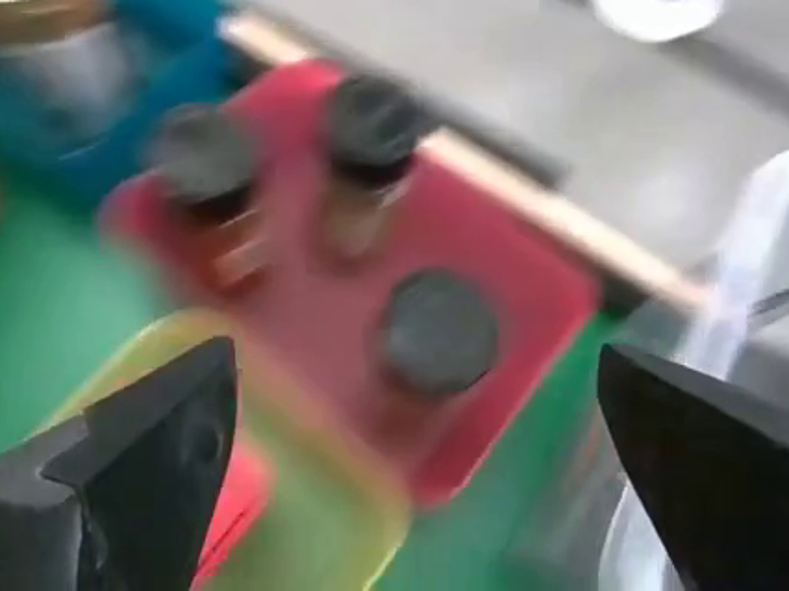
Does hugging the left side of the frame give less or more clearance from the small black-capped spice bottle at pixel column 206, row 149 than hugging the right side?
less
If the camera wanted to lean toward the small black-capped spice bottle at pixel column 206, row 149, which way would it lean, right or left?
left
